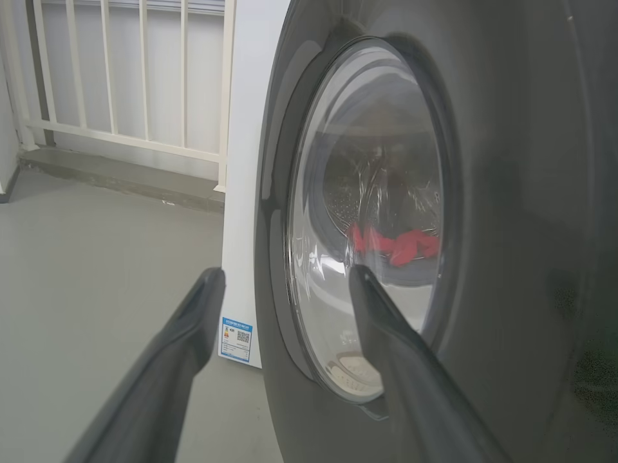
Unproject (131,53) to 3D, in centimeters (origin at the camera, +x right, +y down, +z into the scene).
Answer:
(-75.4, -76.1, 124.7)

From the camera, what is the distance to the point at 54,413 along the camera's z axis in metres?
0.50

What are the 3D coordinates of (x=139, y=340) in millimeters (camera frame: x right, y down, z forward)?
(-374, 243, 671)

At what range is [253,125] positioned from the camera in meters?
0.45

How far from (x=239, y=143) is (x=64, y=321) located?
60.8 centimetres

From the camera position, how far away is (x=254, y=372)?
664 millimetres

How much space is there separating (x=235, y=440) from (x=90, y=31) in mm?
1625

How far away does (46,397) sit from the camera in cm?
52.0

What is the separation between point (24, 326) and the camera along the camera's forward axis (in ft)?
2.11

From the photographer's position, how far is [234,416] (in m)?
0.57

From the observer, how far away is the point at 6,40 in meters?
1.20

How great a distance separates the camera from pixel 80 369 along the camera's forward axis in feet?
1.91

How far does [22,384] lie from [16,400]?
0.118 feet

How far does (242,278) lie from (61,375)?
15.72 inches

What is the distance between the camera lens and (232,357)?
0.67m

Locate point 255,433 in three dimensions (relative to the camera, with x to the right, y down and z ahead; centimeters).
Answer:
(-9.4, 35.8, 55.1)
